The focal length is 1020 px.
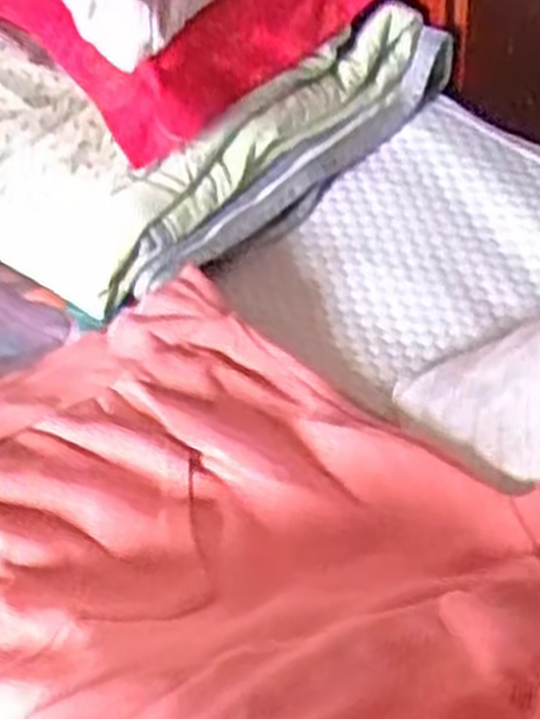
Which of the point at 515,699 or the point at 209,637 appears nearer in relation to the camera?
the point at 515,699

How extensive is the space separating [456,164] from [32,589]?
1.575ft

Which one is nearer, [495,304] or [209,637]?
[209,637]

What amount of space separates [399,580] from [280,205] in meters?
0.354

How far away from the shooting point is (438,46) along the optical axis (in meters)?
0.889

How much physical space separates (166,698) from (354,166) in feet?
1.750

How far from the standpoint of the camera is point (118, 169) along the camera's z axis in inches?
30.29

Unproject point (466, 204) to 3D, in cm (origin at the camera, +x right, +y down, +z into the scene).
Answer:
(15.3, -11.7, 82.7)

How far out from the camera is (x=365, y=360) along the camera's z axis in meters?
0.747

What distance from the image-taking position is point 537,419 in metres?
0.607

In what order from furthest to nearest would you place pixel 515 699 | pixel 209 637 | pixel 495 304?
pixel 495 304 → pixel 209 637 → pixel 515 699

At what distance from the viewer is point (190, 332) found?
72.6 centimetres

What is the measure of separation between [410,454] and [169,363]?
19.1 centimetres

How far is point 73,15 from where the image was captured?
72.8 centimetres

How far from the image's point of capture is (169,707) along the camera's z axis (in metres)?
0.436

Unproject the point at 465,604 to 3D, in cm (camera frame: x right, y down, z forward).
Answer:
(10.1, 12.6, 51.5)

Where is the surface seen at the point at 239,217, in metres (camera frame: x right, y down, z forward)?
(-0.023, -0.103, 0.802)

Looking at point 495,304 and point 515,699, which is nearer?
point 515,699

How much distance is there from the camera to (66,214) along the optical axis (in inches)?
31.00

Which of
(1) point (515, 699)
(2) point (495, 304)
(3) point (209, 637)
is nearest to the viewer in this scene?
(1) point (515, 699)

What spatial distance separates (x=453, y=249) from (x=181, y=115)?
0.222 metres

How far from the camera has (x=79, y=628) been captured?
55.0cm

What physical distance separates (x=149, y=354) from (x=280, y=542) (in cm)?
17.9
